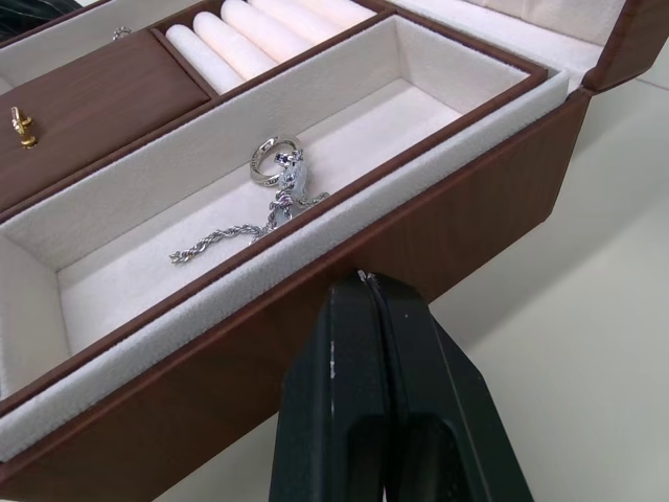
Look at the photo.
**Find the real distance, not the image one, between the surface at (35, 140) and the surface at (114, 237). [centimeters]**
4.3 centimeters

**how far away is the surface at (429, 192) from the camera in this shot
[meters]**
0.098 meters

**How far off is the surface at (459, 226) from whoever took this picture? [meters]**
0.113 meters

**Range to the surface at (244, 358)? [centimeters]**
9.8 centimeters

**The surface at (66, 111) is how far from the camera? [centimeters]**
14.9 centimeters

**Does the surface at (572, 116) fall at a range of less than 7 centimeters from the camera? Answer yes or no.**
No

